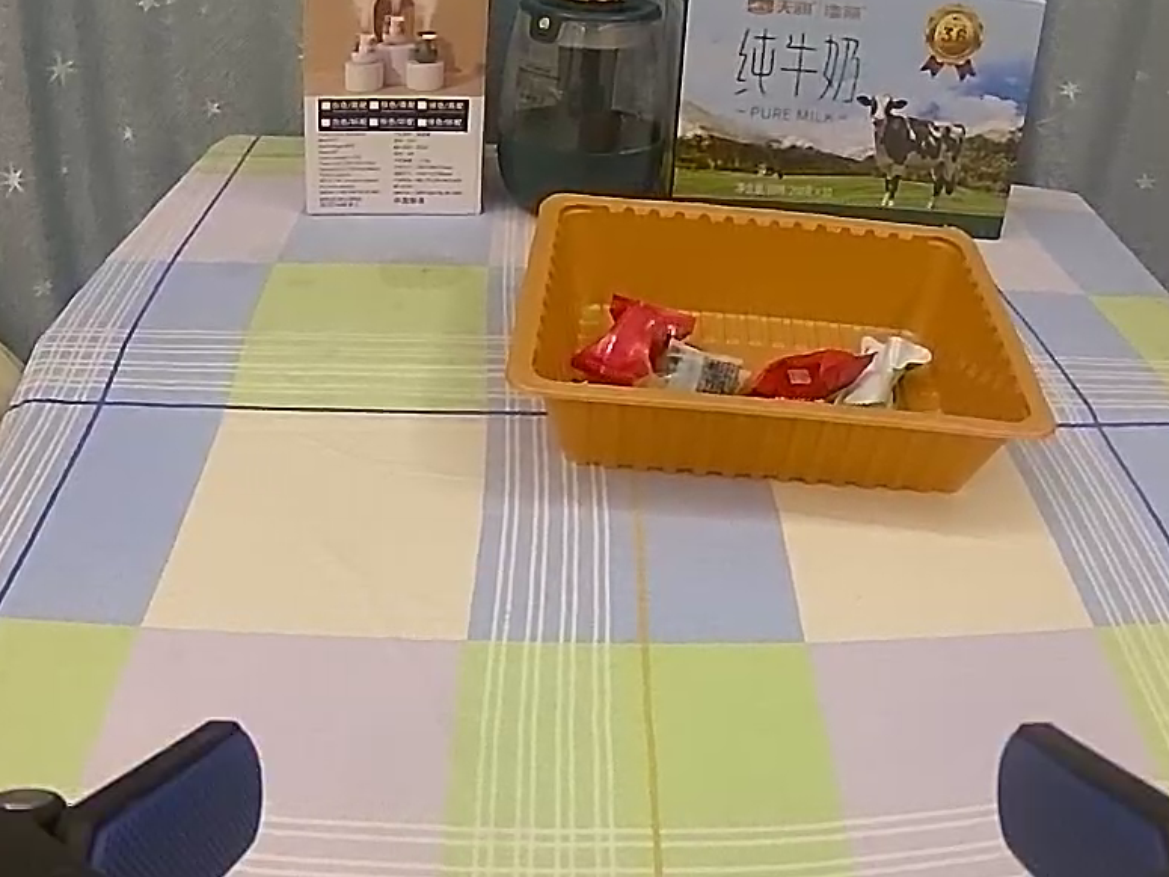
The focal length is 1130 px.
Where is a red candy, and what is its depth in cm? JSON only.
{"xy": [798, 372], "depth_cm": 62.4}
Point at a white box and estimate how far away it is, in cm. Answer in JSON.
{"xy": [388, 24], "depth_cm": 74.4}
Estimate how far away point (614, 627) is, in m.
0.49
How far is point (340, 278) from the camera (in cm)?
73.3
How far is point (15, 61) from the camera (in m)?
0.92
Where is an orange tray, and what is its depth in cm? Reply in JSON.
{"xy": [774, 283], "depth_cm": 70.5}
